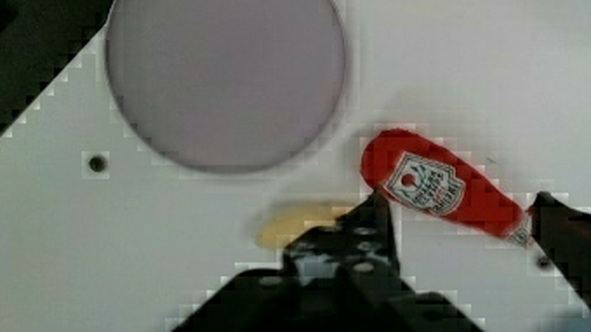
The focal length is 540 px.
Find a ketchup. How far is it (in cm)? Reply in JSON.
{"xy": [440, 190], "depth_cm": 53.0}
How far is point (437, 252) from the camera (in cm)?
56.3
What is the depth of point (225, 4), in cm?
48.5
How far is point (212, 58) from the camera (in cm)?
48.8
